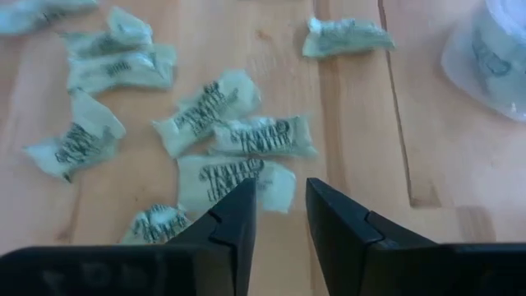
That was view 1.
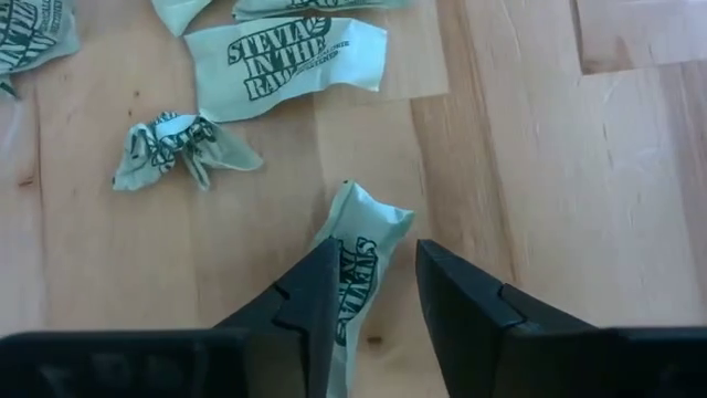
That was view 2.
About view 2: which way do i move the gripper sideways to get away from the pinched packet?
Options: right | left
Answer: right
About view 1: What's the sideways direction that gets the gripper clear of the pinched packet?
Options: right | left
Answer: left
